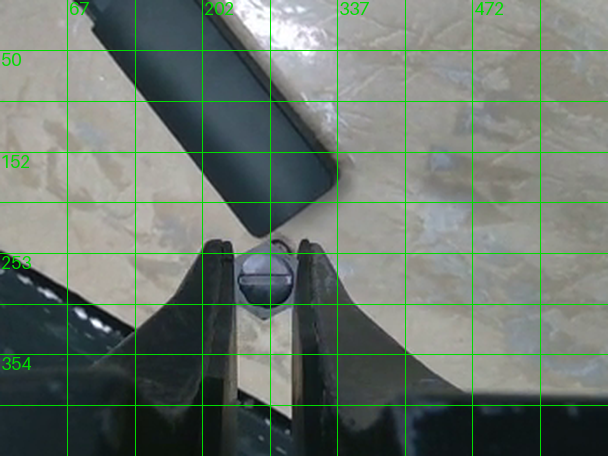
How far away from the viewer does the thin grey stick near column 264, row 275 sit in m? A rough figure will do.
0.13 m
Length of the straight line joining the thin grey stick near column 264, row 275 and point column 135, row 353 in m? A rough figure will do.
0.05 m
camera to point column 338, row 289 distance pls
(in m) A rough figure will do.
0.12 m
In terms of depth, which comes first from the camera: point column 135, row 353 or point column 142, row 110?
point column 135, row 353
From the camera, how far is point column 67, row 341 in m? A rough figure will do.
0.30 m
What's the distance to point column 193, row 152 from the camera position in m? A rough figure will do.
0.23 m
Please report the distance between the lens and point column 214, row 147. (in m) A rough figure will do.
0.23 m
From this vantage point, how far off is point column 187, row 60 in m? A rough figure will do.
0.22 m
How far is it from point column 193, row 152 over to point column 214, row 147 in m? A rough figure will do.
0.01 m
